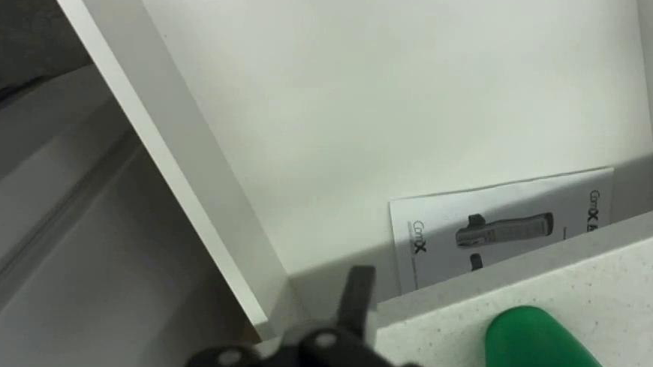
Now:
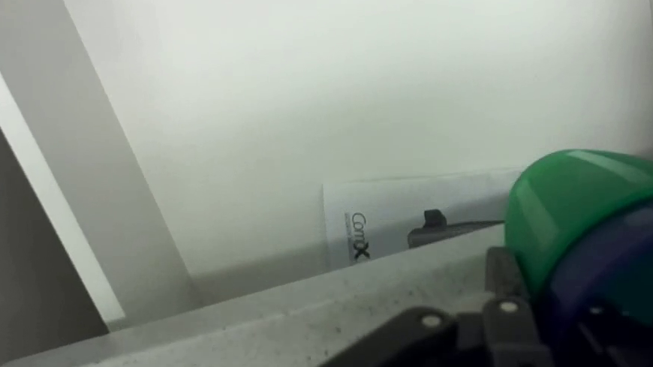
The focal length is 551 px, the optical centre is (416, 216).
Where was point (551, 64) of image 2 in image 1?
[565, 99]
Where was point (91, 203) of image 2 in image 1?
[234, 240]
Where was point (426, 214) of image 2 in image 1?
[470, 217]
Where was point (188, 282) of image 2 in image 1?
[287, 278]
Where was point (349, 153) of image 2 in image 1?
[409, 176]
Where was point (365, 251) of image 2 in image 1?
[423, 247]
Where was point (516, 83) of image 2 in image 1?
[538, 115]
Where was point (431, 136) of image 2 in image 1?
[472, 159]
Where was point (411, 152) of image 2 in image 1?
[457, 172]
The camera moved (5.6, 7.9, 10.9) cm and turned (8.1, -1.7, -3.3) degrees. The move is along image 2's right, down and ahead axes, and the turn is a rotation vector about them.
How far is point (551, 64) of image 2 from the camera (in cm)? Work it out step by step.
In image 1: (565, 99)
Lens distortion: small
Without the rotation = (565, 99) rotated by (-8.1, 1.7, 3.3) degrees = (584, 187)
Disparity in y = 187 - 64 = 123 px
Pixels from centre = 187 - 216 = -29 px
Depth = (focal length * move down - pixels from centre * move ahead) / disparity = (551 * 7.9 - (-29) * 10.9) / 123 = (4352.9 - (-316.1)) / 123 = 4669 / 123 = 38.0 cm
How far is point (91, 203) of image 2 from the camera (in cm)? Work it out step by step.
In image 1: (234, 240)
Lens distortion: small
Without the rotation = (234, 240) rotated by (-8.1, 1.7, 3.3) degrees = (246, 308)
Disparity in x = 246 - 91 = 155 px
Pixels from centre = 246 - 416 = -170 px
Depth = (focal length * move right - pixels from centre * move ahead) / disparity = (551 * 5.6 - (-170) * 10.9) / 155 = (3085.6 - (-1853)) / 155 = 4938.6 / 155 = 31.9 cm
